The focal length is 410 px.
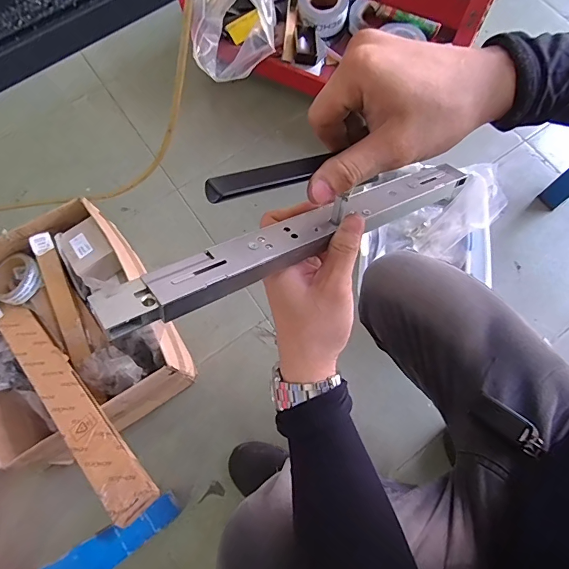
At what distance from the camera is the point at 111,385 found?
735 millimetres

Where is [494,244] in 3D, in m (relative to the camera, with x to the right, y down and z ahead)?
(0.501, -0.096, 0.959)

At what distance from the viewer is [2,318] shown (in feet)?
2.67

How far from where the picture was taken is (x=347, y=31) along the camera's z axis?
1.07 meters

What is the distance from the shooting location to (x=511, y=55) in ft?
0.76

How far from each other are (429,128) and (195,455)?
0.82 meters

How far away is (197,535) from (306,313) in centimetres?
69.5

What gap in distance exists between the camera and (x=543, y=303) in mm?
920

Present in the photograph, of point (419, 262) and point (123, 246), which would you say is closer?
point (419, 262)

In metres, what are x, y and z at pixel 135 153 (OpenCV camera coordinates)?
(-0.389, -0.343, 1.065)

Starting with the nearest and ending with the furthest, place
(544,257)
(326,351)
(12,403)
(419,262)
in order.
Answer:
(326,351) < (419,262) < (12,403) < (544,257)

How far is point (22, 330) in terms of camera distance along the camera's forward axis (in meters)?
0.79

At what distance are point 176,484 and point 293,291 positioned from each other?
0.70m

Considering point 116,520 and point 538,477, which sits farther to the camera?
point 116,520

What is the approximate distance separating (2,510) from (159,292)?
88.5 centimetres

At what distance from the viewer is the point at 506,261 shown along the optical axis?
0.95 metres

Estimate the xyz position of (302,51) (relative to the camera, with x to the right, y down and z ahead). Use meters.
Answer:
(0.047, -0.587, 1.002)

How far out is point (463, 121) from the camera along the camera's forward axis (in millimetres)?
241

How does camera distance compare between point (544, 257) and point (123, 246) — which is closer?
point (123, 246)

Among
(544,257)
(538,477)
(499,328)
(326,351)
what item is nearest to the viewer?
(326,351)

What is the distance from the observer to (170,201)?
102.6 cm

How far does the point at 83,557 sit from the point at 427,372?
494 mm

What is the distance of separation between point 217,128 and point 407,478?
38.32 inches
